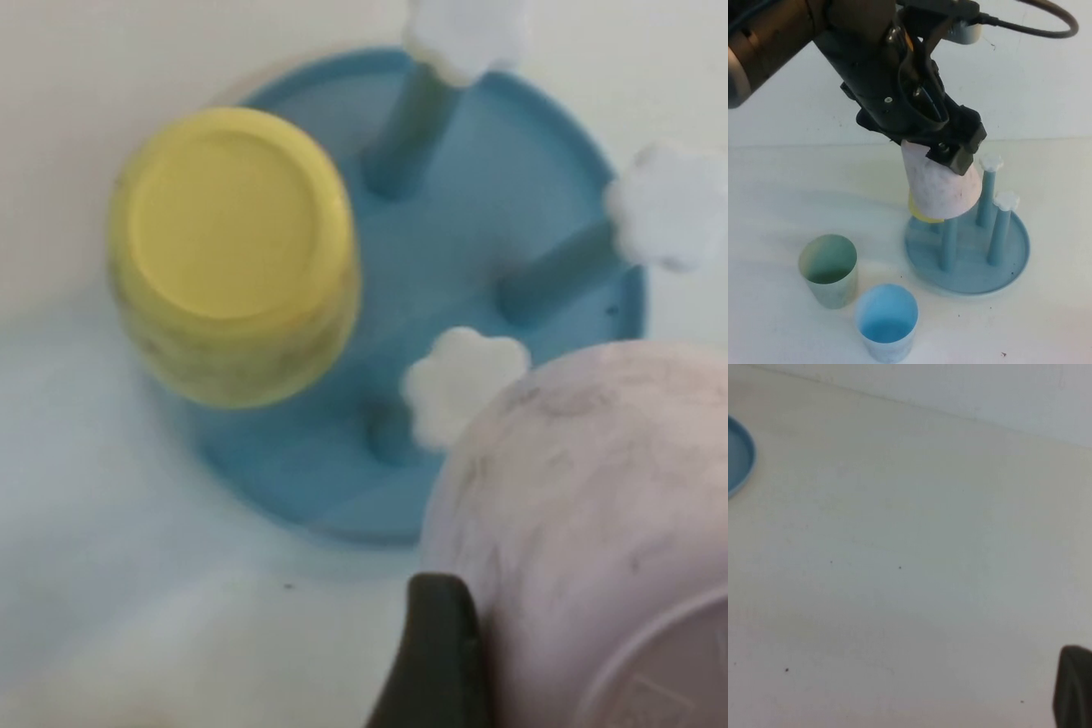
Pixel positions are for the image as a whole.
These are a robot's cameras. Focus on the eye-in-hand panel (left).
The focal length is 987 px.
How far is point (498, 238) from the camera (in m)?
0.383
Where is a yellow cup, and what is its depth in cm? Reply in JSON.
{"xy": [233, 248], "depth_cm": 22.2}
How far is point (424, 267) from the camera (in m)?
0.375
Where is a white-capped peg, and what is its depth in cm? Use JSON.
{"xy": [465, 381], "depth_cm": 23.0}
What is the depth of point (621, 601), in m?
0.099
